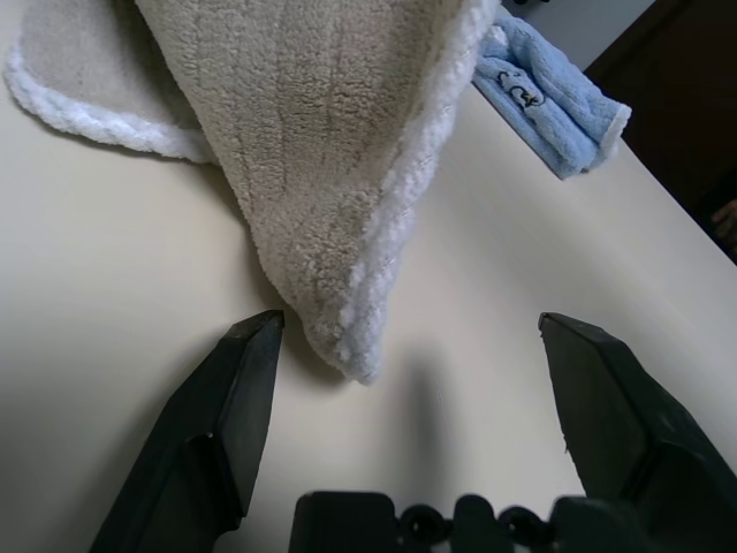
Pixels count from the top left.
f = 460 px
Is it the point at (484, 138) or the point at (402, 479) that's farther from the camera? The point at (484, 138).
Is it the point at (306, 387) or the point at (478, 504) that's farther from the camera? The point at (306, 387).
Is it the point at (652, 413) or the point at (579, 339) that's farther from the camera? The point at (579, 339).
